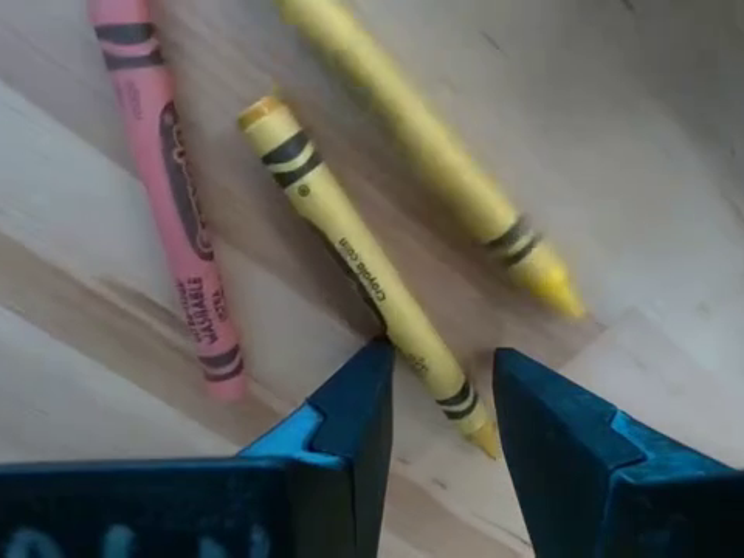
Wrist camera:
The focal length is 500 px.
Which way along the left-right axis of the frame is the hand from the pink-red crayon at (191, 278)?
right
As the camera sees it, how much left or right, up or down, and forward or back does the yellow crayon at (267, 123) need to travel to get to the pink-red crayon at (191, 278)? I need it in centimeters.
left: 1.7 cm / down: 2.6 cm / forward: 1.0 cm
